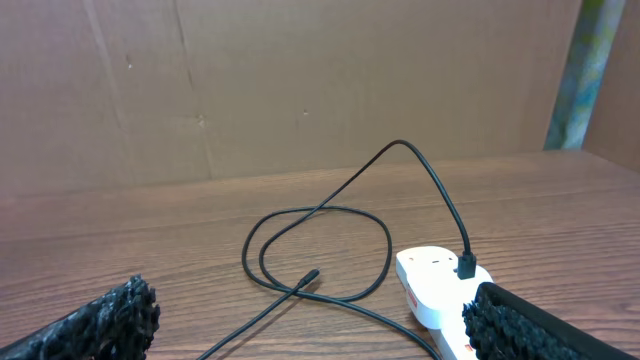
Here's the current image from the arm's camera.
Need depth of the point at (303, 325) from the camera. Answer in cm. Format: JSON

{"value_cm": 30.8}

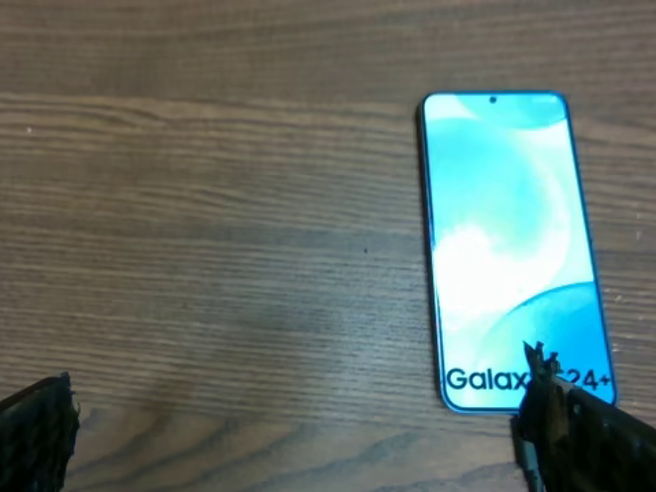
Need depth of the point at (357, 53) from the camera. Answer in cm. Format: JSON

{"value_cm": 25.0}

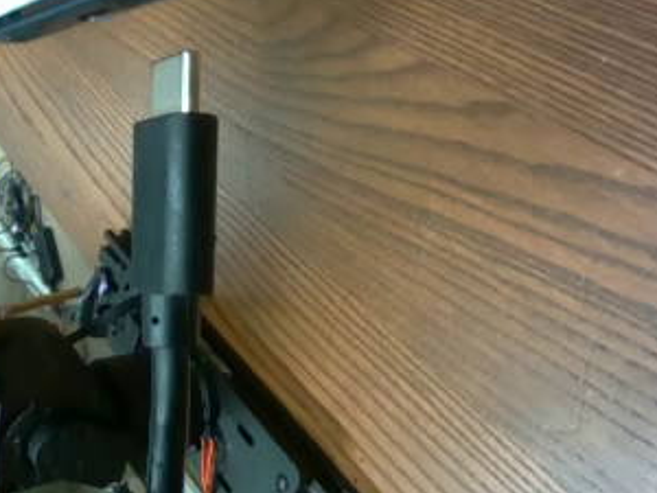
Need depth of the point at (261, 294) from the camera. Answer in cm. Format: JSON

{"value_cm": 43.4}

